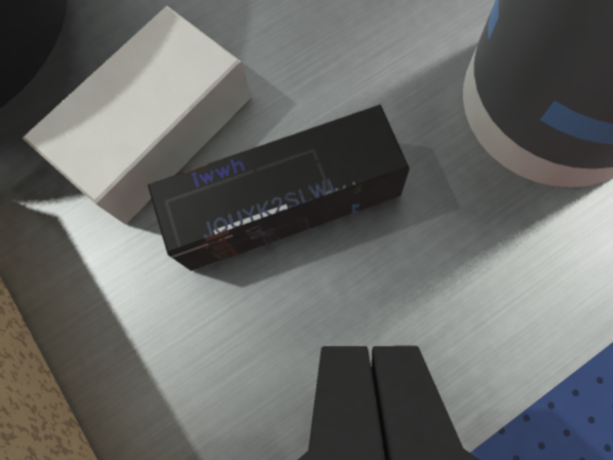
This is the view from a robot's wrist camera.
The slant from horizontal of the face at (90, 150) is 0°.
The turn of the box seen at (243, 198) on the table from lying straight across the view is 19°.
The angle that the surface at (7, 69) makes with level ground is 82°.
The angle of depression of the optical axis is 72°.
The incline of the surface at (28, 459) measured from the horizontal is 90°.
